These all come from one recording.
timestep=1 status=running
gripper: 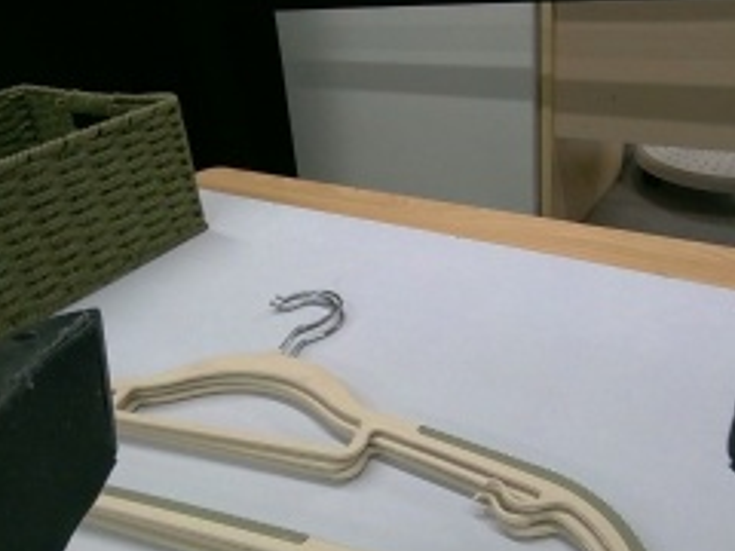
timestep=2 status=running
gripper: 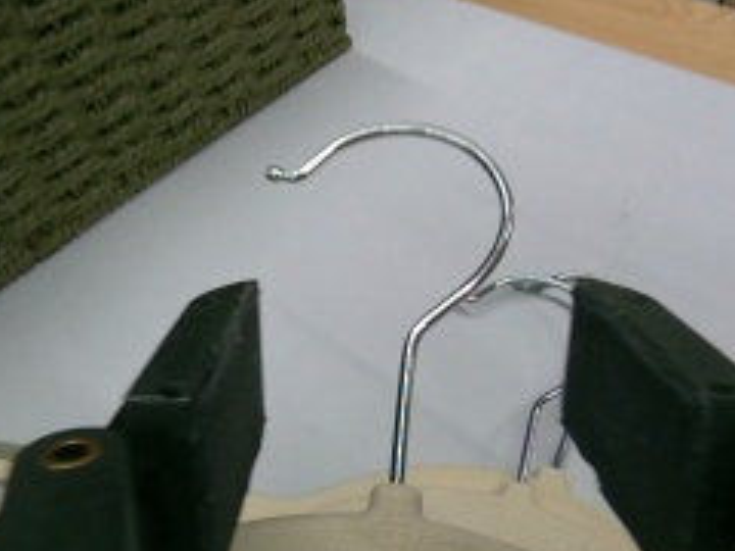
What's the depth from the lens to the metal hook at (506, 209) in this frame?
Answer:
About 26 cm
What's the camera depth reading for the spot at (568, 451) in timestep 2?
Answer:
About 20 cm
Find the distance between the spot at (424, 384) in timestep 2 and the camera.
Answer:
About 22 cm
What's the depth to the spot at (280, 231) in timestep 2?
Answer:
About 27 cm
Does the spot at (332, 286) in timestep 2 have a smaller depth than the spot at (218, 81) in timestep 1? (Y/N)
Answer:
Y
